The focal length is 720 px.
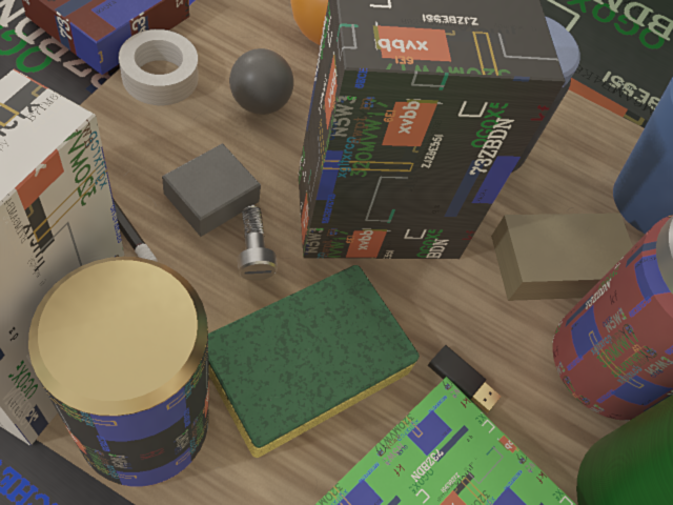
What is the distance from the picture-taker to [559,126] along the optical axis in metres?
0.529

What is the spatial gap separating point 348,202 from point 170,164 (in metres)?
0.136

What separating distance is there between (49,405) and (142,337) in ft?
0.390

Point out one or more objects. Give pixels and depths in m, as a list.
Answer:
- USB stick (464, 378): 0.407 m
- can (126, 366): 0.264 m
- box (419, 122): 0.336 m
- sponge (307, 358): 0.381 m

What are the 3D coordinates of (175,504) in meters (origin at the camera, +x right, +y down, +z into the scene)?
(-0.080, 0.125, 0.358)

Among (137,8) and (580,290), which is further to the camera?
(137,8)

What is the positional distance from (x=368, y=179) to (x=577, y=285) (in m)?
0.157

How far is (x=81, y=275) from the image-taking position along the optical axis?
0.918ft

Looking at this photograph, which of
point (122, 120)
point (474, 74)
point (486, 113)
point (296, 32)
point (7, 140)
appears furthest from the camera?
point (296, 32)

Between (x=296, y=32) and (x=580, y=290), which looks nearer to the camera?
(x=580, y=290)

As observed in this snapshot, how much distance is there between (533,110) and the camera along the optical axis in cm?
33.6

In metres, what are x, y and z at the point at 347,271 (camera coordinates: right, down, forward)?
(0.006, 0.011, 0.411)

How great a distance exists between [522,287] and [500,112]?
0.443 ft

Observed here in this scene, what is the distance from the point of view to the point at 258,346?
38.0 centimetres

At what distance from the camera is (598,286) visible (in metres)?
0.385

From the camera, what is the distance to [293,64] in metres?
0.520

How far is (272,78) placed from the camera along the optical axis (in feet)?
1.507

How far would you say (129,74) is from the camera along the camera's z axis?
46.8cm
